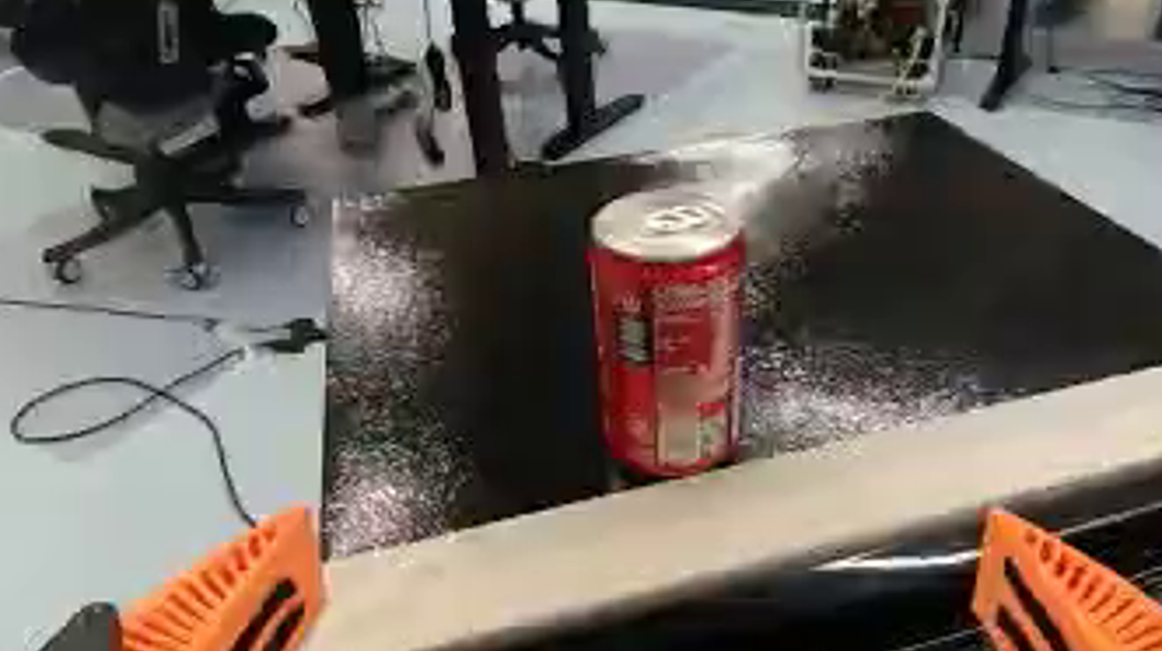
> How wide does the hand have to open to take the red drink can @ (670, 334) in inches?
2.1
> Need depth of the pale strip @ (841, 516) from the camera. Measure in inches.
12.7
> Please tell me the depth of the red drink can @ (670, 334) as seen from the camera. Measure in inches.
11.8
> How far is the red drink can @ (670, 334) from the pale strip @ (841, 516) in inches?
3.9
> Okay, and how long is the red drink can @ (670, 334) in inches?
4.5
